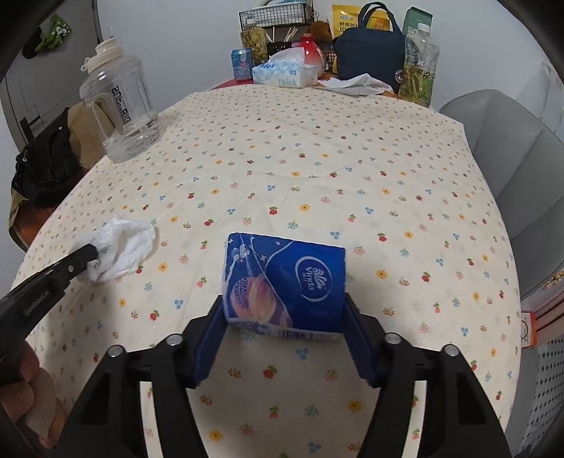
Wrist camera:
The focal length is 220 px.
the spot at pixel [164, 285] depth from viewpoint (m) = 0.141
lens-to-spot at pixel [457, 331] distance (m) = 0.103
the blue Vinda tissue pack seen at [286, 282] distance to camera (m) = 0.107
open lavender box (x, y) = can't see any open lavender box
